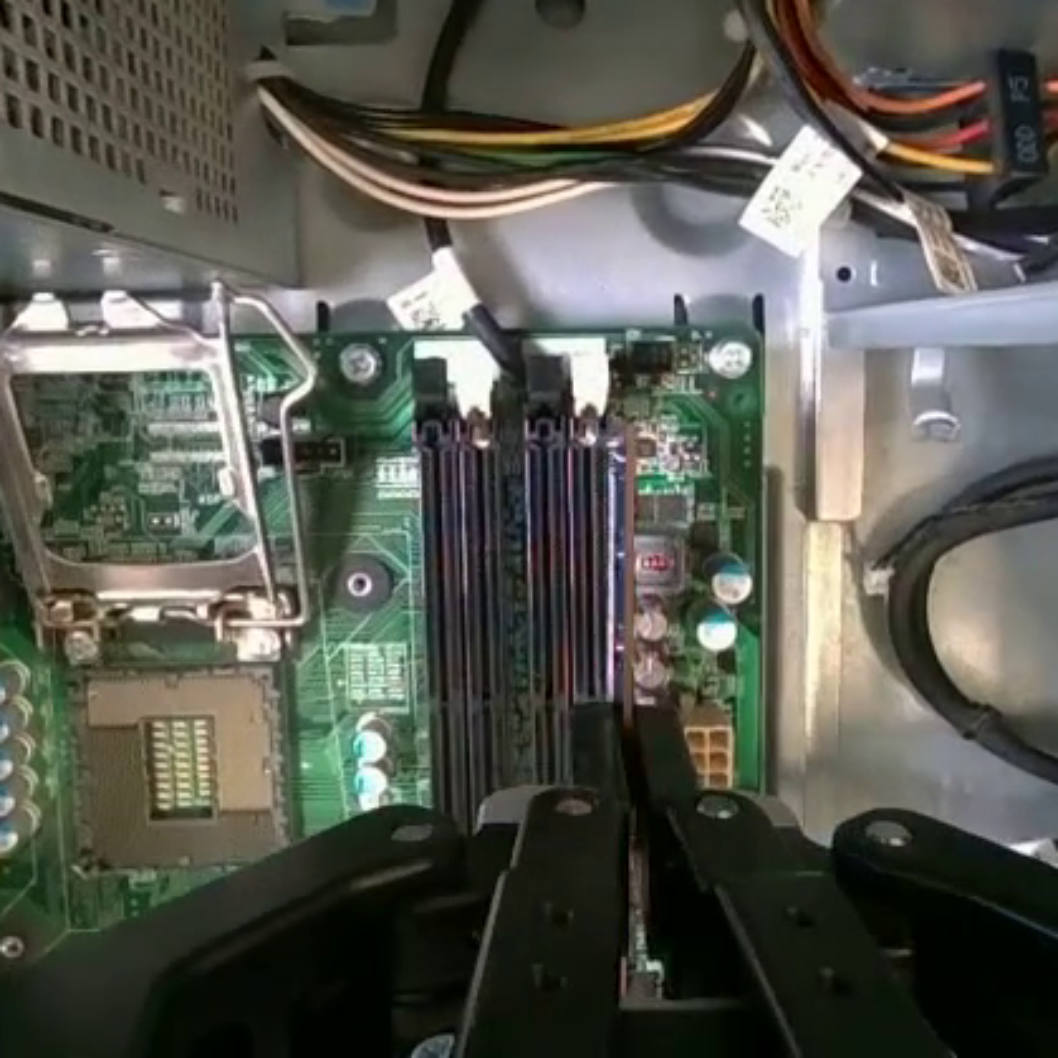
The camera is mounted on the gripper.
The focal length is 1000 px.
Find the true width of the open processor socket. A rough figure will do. 4 centimetres
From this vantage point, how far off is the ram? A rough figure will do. 19 centimetres
